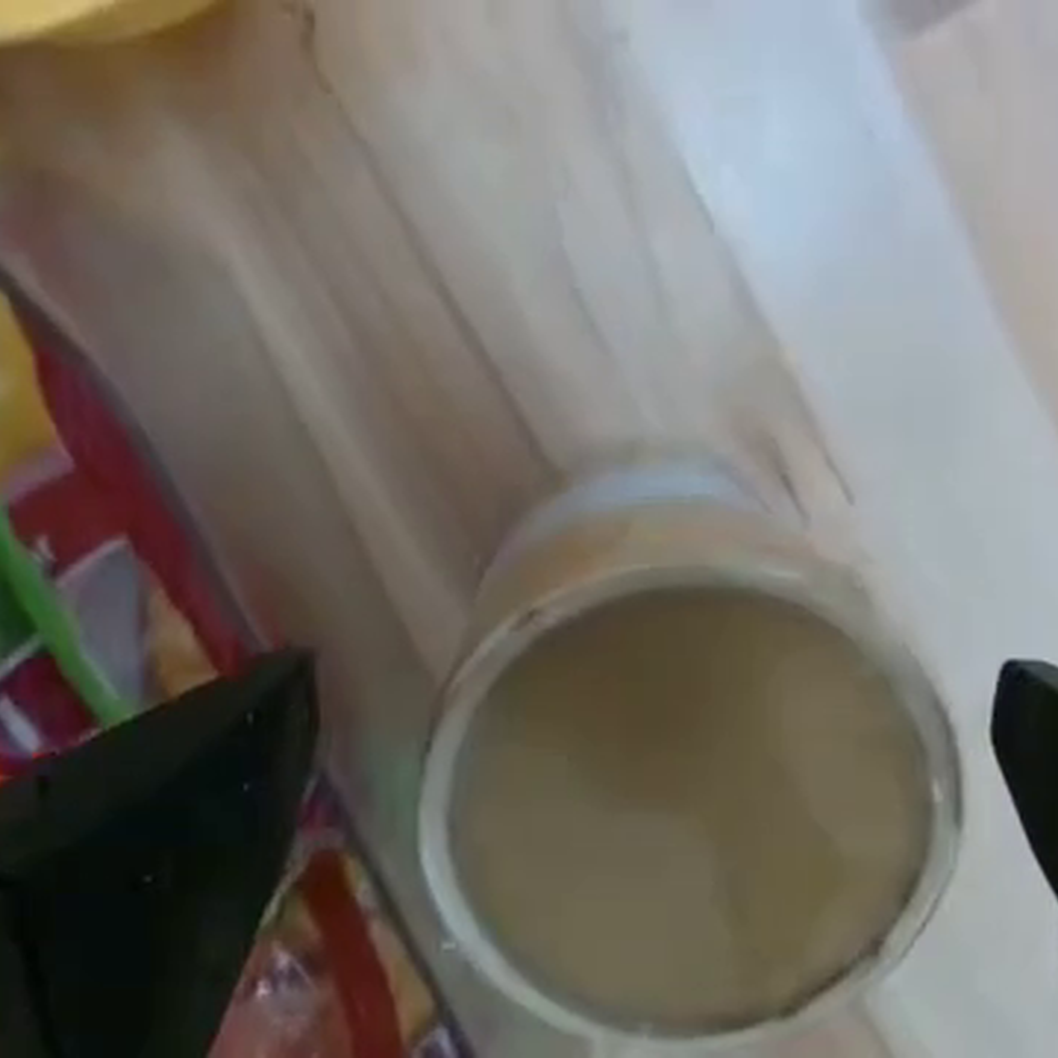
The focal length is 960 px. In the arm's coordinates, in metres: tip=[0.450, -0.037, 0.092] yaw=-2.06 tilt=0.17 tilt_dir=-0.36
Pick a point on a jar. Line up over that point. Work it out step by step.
Jar: pixel (683, 771)
Spot straight below the gripper: (667, 696)
Error right in the picture ≈ 0.001 m
Error up in the picture ≈ -0.005 m
Picture right, in the arm's axes = (cos(yaw), sin(yaw)) = (cos(-2.06), sin(-2.06)) = (-0.470, -0.883)
Picture up, in the arm's axes = (-sin(yaw), cos(yaw)) = (0.883, -0.470)
Move = error right × picture right + error up × picture up = 0.001 × (-0.470, -0.883) + (-0.005) × (0.883, -0.470) = (-0.005, 0.001) m
Goal = tip + move = (0.450, -0.037) + (-0.005, 0.001) = (0.445, -0.036) m
Length of the move = √((-0.005)² + 0.001²) = 0.005 m
Already lined up (within 0.02 m)? 0.005 < 0.02, so yes
